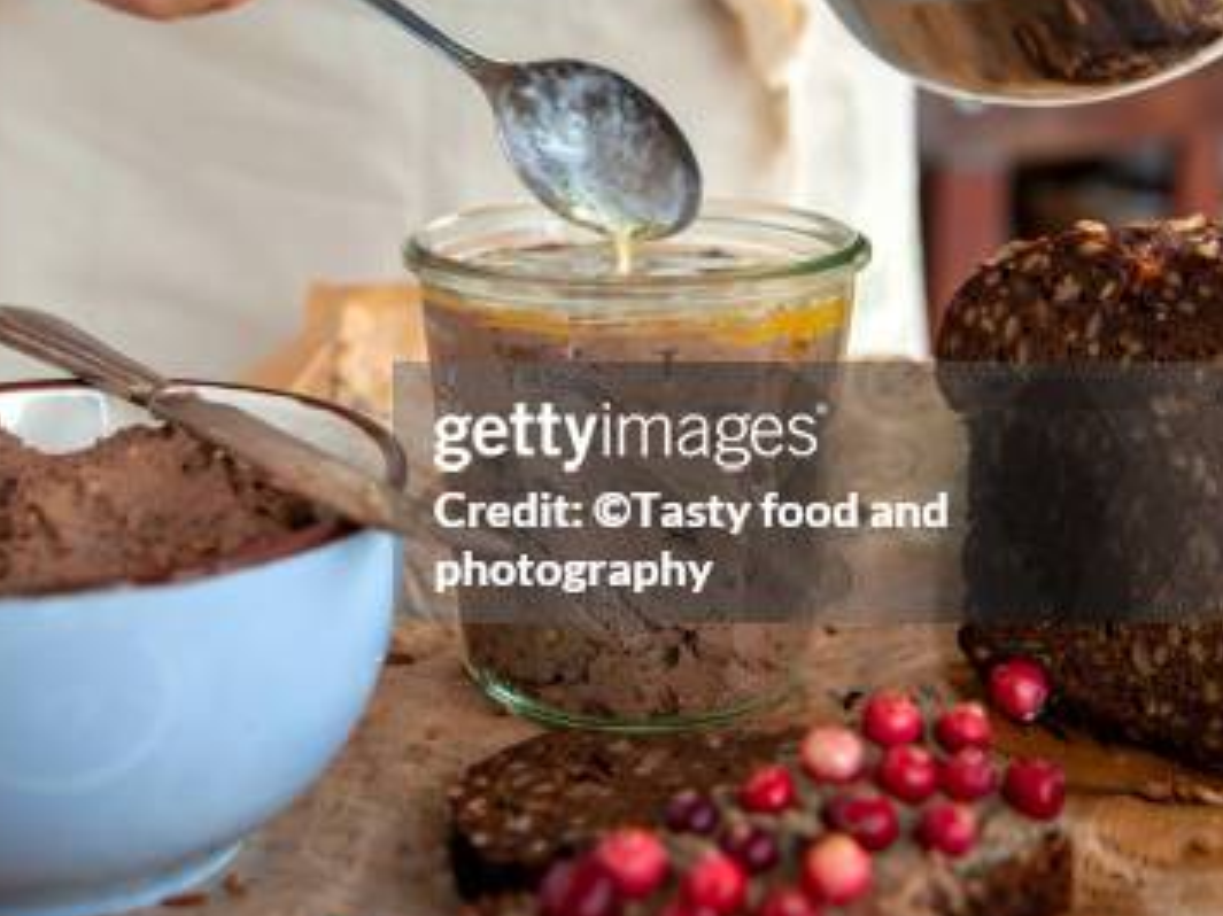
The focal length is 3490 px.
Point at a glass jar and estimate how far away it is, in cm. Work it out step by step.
Location: (639, 321)
Edges: (625, 728), (645, 246)
Apparent size = sqrt((645 - 625)**2 + (728 - 246)**2) = 482 px
Physical size ~ 11.5 cm
Depth = focal length * physical size / apparent size = 3490 * 11.5 / 482 = 83.3 cm
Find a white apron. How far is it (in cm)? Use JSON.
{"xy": [370, 111], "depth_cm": 107.1}
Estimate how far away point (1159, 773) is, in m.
0.820
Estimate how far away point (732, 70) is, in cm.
108.3
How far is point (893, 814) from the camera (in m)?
0.742
